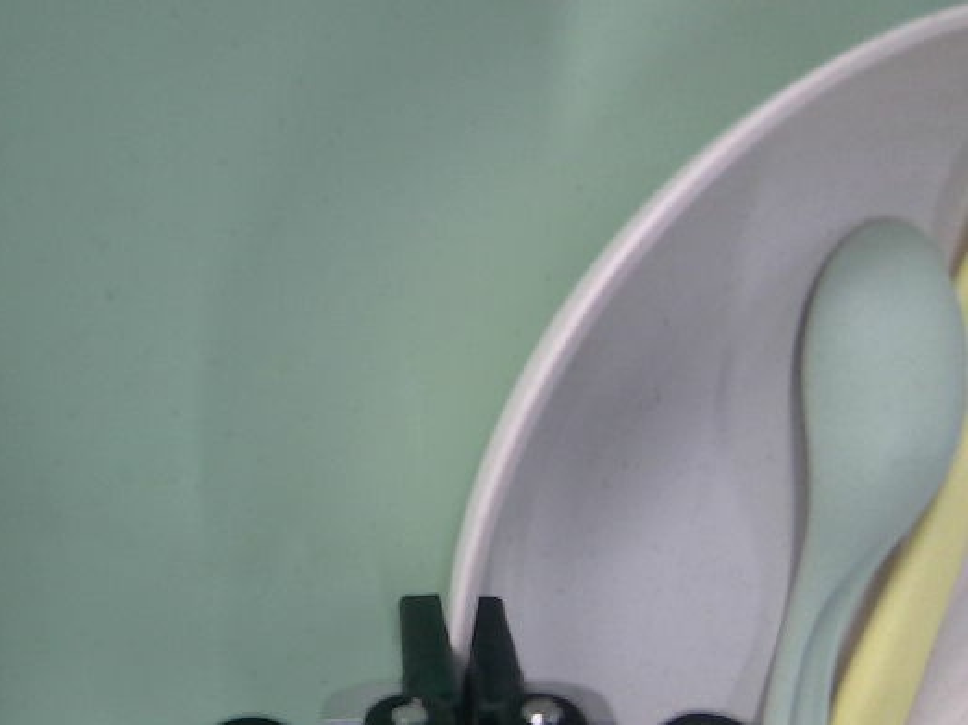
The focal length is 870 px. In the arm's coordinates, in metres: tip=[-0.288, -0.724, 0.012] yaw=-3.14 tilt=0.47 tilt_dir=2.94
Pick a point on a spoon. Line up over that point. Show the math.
Spoon: pixel (883, 333)
Where the gripper would land: (429, 627)
Offset right in the picture ≈ 0.095 m
Offset up in the picture ≈ 0.051 m
Picture right, in the arm's axes = (cos(yaw), sin(yaw)) = (cos(-3.14), sin(-3.14)) = (-1.000, -0.002)
Picture up, in the arm's axes = (-sin(yaw), cos(yaw)) = (0.002, -1.000)
Move = offset right * picture right + offset up * picture up = 0.095 * (-1.000, -0.002) + 0.051 * (0.002, -1.000) = (-0.095, -0.051) m
Target = tip + move = (-0.288, -0.724) + (-0.095, -0.051) = (-0.383, -0.775) m
Distance to move = sqrt((-0.095)^2 + (-0.051)^2) = 0.108 m
Lined up already (within 0.02 m)? 0.108 >= 0.02, so no
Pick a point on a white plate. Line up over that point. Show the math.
White plate: pixel (632, 526)
Where the gripper would land: (429, 627)
Offset right in the picture ≈ 0.046 m
Offset up in the picture ≈ 0.013 m
Picture right, in the arm's axes = (cos(yaw), sin(yaw)) = (cos(-3.14), sin(-3.14)) = (-1.000, -0.002)
Picture up, in the arm's axes = (-sin(yaw), cos(yaw)) = (0.002, -1.000)
Move = offset right * picture right + offset up * picture up = 0.046 * (-1.000, -0.002) + 0.013 * (0.002, -1.000) = (-0.046, -0.013) m
Target = tip + move = (-0.288, -0.724) + (-0.046, -0.013) = (-0.334, -0.737) m
Distance to move = sqrt((-0.046)^2 + (-0.013)^2) = 0.048 m
Lined up already (within 0.02 m)? 0.048 >= 0.02, so no
